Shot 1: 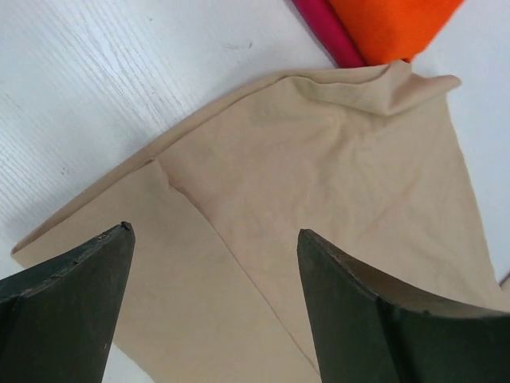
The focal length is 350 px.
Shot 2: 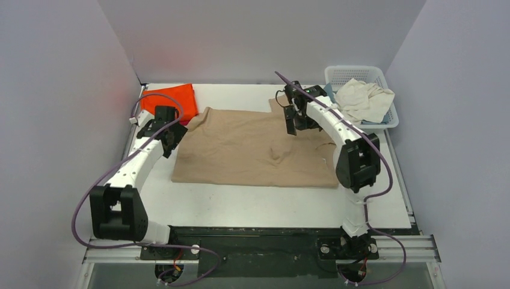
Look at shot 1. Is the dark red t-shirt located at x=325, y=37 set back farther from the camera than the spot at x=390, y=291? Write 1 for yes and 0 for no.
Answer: 1
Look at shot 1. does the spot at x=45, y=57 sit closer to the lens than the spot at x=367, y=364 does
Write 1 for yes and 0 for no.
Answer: 0
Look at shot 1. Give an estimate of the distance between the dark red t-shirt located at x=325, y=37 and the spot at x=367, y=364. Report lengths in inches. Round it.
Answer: 10 inches
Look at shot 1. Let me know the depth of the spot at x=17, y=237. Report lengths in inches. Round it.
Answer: 9 inches
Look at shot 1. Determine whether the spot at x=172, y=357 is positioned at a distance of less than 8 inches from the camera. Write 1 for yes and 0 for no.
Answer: 0
